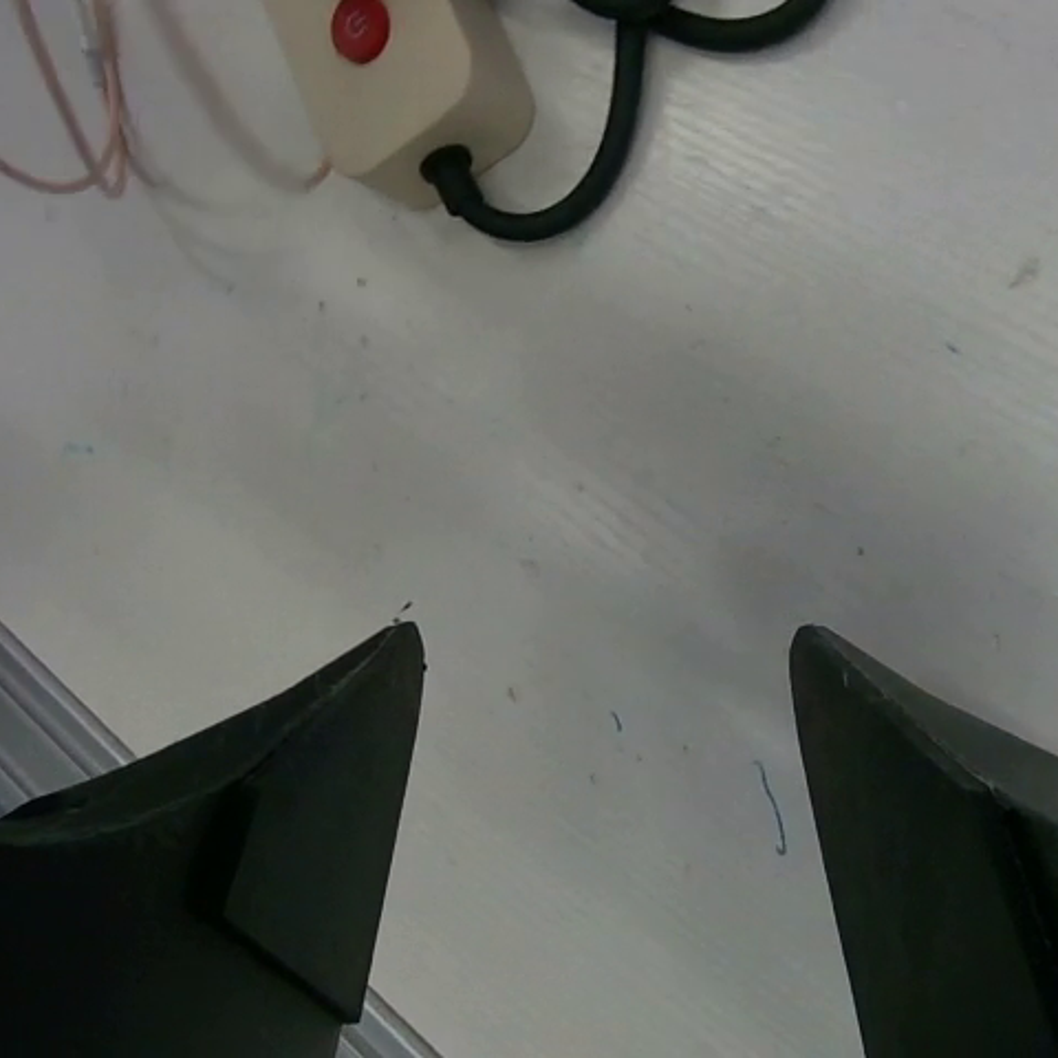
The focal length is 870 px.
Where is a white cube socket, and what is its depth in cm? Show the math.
Position in the image: (402, 78)
Endpoints: (312, 118), (506, 40)
Size in the image = sqrt((506 - 312)**2 + (118 - 40)**2) = 209 px
True size ~ 5.1 cm
Depth = focal length * true size / size in the image = 870 * 5.1 / 209 = 21.2 cm
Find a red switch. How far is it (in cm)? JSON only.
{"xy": [358, 49], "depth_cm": 20.1}
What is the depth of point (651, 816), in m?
0.226
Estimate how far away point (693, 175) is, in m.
0.205
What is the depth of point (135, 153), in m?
0.274
